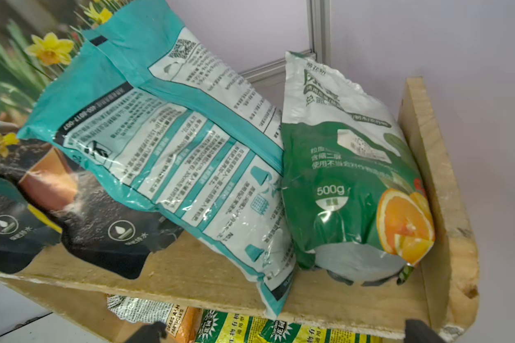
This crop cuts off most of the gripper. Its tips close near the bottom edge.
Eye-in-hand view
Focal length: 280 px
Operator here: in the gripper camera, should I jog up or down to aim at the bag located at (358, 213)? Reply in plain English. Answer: Head up to aim at the bag located at (358, 213).
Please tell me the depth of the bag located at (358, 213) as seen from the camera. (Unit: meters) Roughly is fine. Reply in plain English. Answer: I'd say 0.14 meters.
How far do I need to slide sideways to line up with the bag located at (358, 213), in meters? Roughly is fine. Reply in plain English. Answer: From here, 0.04 meters right.
